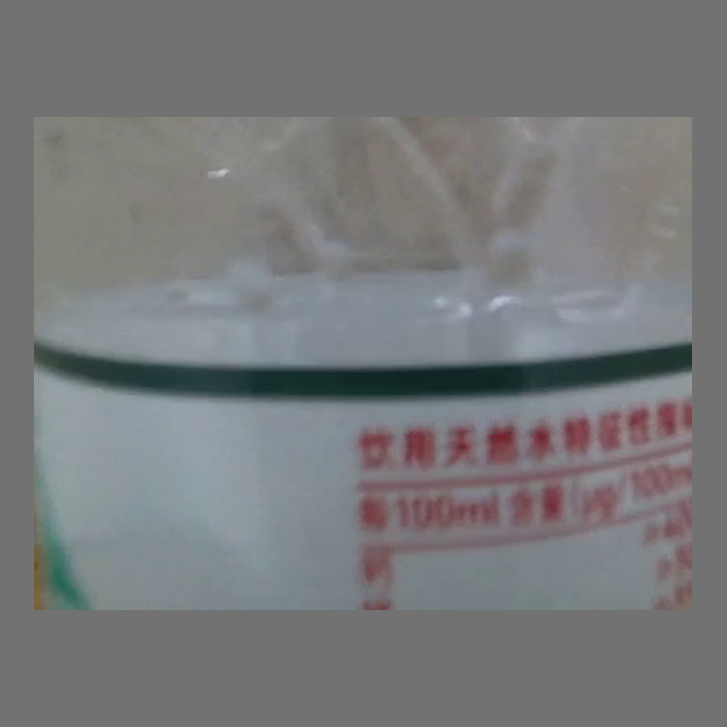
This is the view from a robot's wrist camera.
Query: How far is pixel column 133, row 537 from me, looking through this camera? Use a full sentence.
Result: Pixel column 133, row 537 appears at a camera distance of 0.053 m.
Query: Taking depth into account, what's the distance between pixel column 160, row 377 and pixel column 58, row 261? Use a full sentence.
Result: The segment joining pixel column 160, row 377 and pixel column 58, row 261 has a length of 0.054 m.
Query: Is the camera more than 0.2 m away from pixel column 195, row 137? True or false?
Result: False
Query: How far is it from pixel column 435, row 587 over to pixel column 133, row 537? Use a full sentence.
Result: The straight-line distance between pixel column 435, row 587 and pixel column 133, row 537 is 0.021 m.
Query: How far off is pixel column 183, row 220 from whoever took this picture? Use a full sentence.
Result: From where the picture was taken, pixel column 183, row 220 is about 0.096 m away.
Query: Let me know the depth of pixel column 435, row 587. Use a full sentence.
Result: From where the picture was taken, pixel column 435, row 587 is about 0.050 m away.
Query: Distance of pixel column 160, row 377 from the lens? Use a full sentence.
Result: The camera is separated from pixel column 160, row 377 by 0.051 m.
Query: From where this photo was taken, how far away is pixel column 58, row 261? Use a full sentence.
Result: As far as I can tell, pixel column 58, row 261 is 0.096 m from the camera.
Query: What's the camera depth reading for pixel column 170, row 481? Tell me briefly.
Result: Pixel column 170, row 481 is at a depth of 0.051 m.
